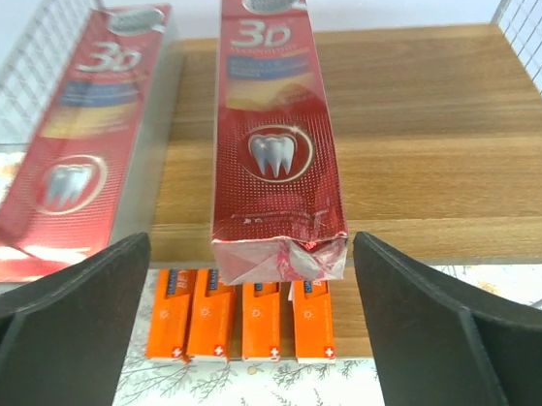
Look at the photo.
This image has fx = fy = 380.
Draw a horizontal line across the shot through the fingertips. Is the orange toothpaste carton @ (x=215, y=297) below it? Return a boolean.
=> True.
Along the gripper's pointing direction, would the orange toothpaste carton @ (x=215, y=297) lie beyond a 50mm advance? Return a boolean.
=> true
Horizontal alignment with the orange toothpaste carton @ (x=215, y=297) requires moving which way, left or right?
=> Left, that's it.
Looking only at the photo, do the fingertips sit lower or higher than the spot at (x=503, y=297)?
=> The fingertips are higher in the photo.
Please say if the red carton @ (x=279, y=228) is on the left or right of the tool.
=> Right, I think.
